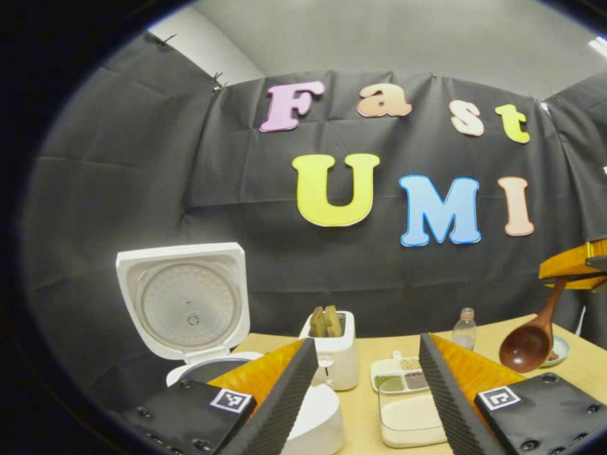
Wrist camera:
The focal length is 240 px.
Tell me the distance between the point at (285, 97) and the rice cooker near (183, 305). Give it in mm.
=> 1114 millimeters
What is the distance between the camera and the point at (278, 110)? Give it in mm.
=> 1025 millimeters
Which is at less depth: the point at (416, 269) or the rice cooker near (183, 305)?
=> The rice cooker near (183, 305)
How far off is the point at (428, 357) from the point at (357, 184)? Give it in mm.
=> 877 millimeters
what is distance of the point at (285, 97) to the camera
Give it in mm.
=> 1024 millimeters
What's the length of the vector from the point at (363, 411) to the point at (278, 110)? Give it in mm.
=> 1345 millimeters
